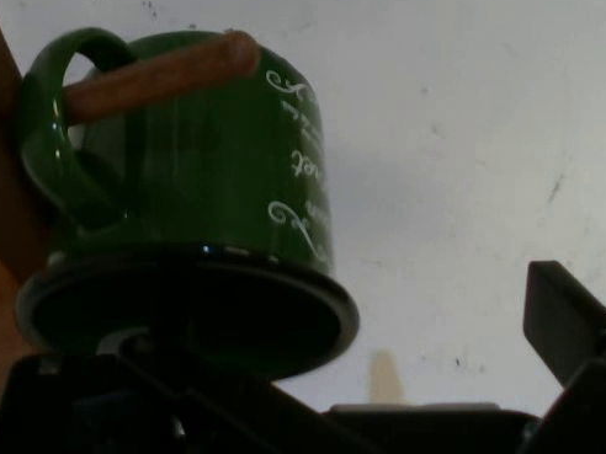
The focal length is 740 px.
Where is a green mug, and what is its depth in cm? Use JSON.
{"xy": [192, 227], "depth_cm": 17.6}
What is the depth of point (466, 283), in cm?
30.7
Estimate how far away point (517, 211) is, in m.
0.321
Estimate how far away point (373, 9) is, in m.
0.373
